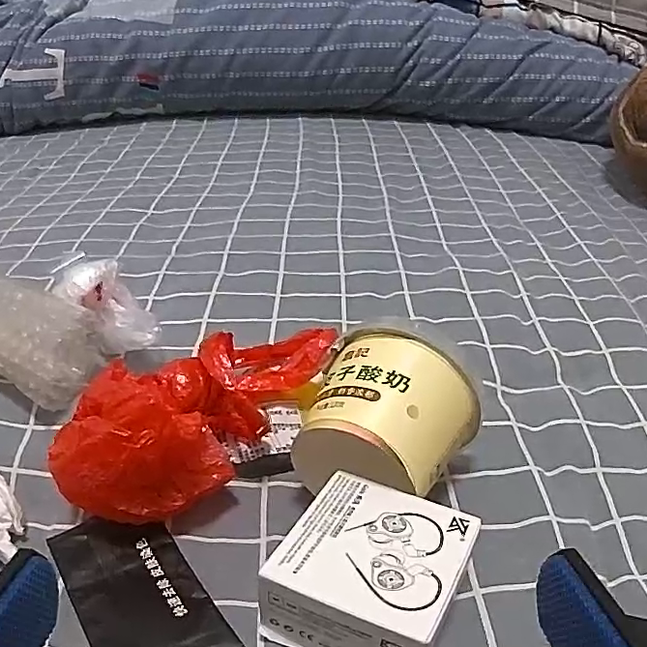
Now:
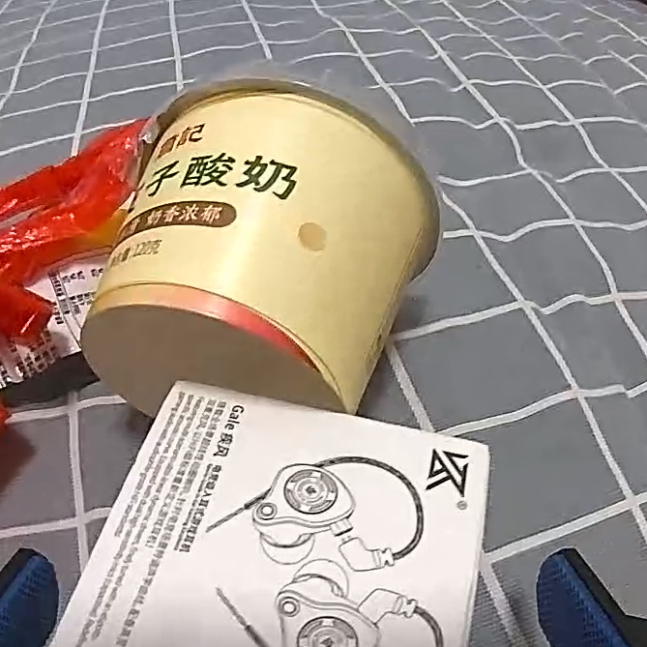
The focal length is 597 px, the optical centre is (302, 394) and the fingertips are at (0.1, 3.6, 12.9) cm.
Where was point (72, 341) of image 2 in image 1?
[274, 447]
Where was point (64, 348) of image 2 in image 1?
[267, 450]
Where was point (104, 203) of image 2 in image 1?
[302, 375]
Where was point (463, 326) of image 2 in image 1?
[493, 476]
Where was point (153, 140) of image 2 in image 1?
[339, 349]
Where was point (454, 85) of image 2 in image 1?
[525, 320]
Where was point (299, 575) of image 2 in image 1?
[383, 553]
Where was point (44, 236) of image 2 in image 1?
[266, 385]
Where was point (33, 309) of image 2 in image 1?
[262, 424]
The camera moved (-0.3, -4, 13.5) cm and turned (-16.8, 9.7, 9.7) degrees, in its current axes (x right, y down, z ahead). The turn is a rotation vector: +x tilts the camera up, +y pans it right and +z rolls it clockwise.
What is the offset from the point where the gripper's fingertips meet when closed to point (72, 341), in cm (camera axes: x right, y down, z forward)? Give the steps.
Same point in image 1: (274, 447)
Lens distortion: too large to triangulate
Depth ≈ 16.4 cm
Right of the camera ≈ -6.7 cm
Down from the camera ≈ -1.5 cm
Offset = (right, down, depth) − fingertips = (-6.7, -1.5, 16.4) − (0.1, 3.6, 12.9) = (-6.8, -5.1, 3.5) cm
Would closing now pinch that exact spot? no
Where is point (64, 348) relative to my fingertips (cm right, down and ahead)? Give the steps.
Same point in image 1: (267, 450)
Lens distortion: too large to triangulate
Depth ≈ 16.2 cm
Right of the camera ≈ -6.9 cm
Down from the camera ≈ -1.3 cm
Offset = (right, down, depth) − fingertips = (-6.9, -1.3, 16.2) − (0.1, 3.6, 12.9) = (-7.0, -4.9, 3.3) cm
Would closing now pinch that exact spot? no
